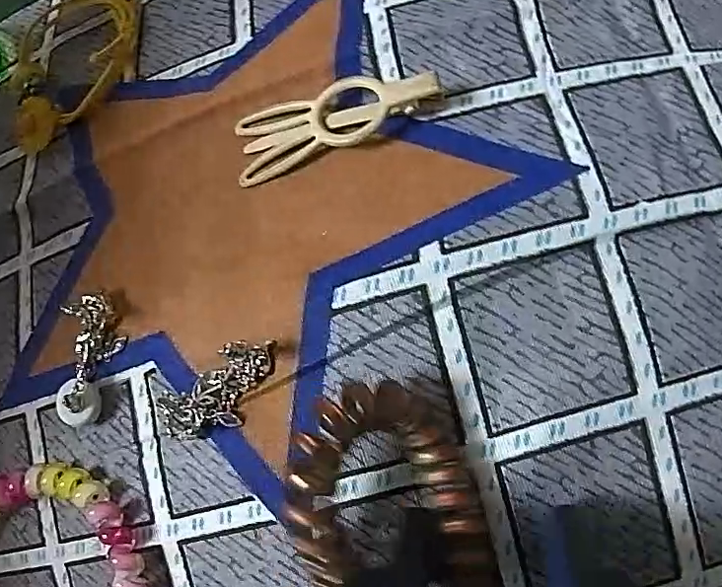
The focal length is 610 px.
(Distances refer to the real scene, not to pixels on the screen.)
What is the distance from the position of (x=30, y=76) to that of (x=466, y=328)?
6.64 inches

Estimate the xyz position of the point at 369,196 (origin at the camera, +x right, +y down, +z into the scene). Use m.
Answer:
(0.002, -0.023, 0.146)

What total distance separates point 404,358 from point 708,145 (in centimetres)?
9.2

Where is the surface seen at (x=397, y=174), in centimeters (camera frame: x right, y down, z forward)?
(0.8, -2.9, 14.6)

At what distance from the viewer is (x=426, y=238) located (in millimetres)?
140

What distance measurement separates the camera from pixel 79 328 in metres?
0.156

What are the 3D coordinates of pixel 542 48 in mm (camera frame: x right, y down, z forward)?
(45, -67, 148)

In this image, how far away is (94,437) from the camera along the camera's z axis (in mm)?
147

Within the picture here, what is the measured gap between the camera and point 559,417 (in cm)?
12.3

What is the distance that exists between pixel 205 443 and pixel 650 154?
5.04 inches

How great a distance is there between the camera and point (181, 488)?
0.138 meters

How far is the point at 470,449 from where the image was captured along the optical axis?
126 mm

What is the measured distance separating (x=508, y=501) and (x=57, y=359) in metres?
0.125

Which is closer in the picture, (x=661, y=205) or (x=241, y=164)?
(x=661, y=205)

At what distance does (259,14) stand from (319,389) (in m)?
0.115

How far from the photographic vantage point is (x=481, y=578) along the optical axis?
0.116 m

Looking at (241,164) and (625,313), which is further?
(241,164)

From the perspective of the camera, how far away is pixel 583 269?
0.130 m

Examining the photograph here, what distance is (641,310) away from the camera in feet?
0.408

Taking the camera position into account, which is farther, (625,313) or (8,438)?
(8,438)

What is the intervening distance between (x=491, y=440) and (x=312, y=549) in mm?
45
